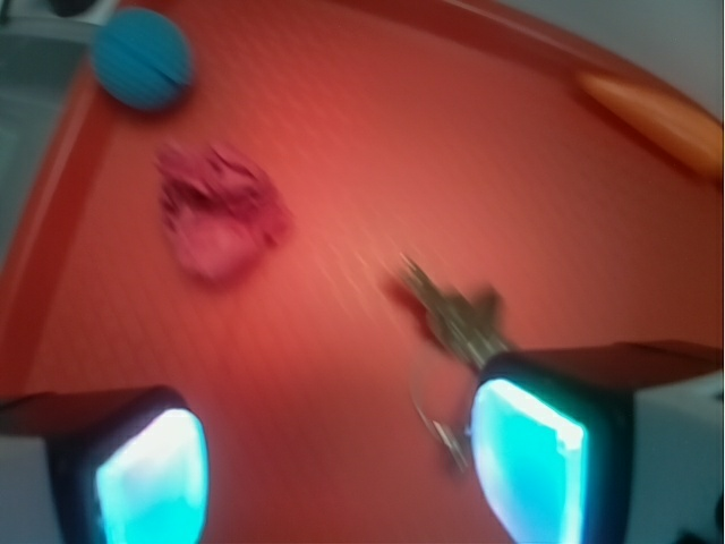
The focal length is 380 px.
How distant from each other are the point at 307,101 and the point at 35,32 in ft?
0.522

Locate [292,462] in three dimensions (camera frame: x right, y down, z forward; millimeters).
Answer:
(-24, 85, 168)

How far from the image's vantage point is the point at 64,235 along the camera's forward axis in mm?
167

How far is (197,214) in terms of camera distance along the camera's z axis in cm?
16.6

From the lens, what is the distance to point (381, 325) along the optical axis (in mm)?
178

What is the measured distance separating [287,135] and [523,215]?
0.127 metres

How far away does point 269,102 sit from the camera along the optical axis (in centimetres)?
18.6

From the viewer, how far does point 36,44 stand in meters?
0.180

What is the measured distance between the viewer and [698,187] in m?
0.201

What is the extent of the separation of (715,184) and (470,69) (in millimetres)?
167

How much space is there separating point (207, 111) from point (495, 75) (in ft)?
0.506

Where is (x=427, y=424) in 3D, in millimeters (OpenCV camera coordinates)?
(39, 69, 174)

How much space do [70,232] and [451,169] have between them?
0.188m

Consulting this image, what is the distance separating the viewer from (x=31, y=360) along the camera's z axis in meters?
0.162

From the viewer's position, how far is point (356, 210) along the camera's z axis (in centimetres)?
18.3

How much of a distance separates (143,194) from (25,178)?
0.210 feet

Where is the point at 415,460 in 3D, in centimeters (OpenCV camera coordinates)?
(3.3, 8.5, 17.1)

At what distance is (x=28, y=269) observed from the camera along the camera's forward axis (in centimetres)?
15.8
